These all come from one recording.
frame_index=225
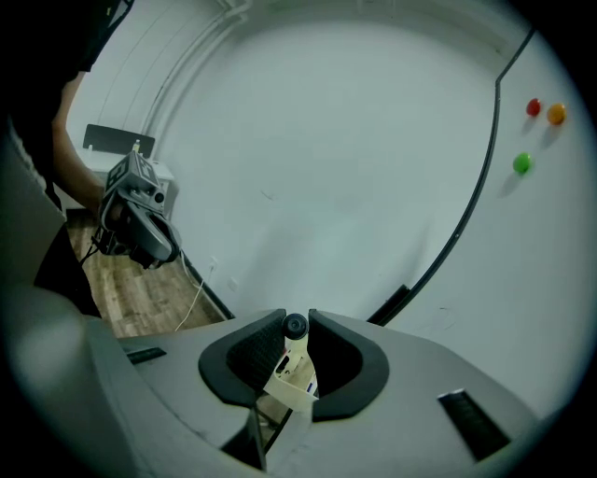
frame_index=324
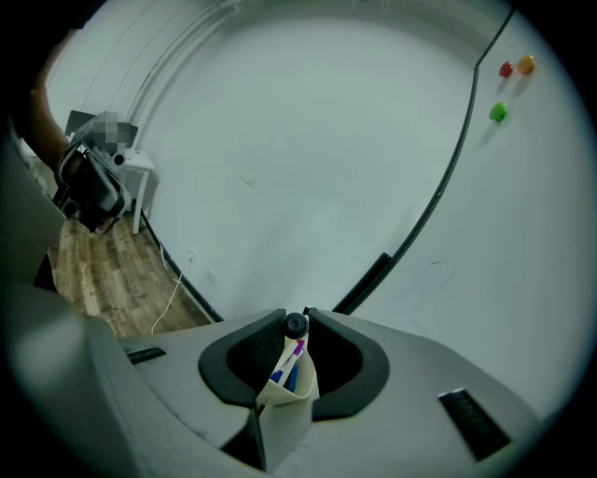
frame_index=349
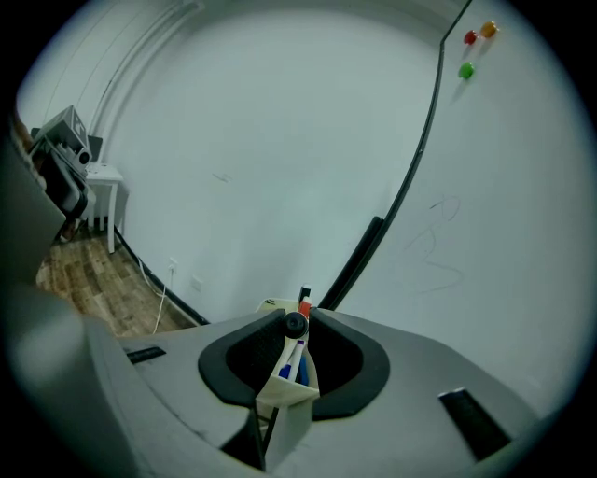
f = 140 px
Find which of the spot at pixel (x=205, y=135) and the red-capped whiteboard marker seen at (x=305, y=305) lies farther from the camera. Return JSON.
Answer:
{"answer": "spot at pixel (x=205, y=135)"}
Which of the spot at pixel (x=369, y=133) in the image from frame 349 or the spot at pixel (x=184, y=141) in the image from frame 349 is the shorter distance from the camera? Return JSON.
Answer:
{"answer": "spot at pixel (x=369, y=133) in the image from frame 349"}
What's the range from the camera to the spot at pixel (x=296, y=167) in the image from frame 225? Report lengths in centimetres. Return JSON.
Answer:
{"answer_cm": 68.6}
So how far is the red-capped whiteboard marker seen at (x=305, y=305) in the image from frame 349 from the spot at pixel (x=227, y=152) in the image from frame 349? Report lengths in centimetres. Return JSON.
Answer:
{"answer_cm": 78.3}
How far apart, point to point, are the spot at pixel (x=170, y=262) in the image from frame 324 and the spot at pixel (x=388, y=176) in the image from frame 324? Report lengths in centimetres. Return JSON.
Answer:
{"answer_cm": 169.5}
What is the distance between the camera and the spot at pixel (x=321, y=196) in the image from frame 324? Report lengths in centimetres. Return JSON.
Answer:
{"answer_cm": 62.0}
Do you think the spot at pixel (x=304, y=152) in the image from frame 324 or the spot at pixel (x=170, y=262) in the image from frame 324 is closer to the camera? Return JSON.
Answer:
{"answer": "spot at pixel (x=304, y=152) in the image from frame 324"}
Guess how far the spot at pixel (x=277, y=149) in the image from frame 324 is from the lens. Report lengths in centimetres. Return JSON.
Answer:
{"answer_cm": 64.8}
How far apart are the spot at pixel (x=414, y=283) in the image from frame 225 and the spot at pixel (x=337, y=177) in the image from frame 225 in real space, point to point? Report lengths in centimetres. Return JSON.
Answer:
{"answer_cm": 61.0}
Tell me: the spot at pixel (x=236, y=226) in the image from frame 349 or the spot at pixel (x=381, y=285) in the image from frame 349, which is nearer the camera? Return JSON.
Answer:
{"answer": "spot at pixel (x=381, y=285) in the image from frame 349"}
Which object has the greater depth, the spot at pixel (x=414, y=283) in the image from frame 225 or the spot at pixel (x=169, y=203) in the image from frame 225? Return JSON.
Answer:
{"answer": "spot at pixel (x=169, y=203) in the image from frame 225"}
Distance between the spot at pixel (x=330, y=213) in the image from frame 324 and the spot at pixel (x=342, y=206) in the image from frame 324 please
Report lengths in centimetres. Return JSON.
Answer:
{"answer_cm": 6.1}
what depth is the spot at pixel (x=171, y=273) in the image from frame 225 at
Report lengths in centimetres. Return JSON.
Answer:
{"answer_cm": 100.1}
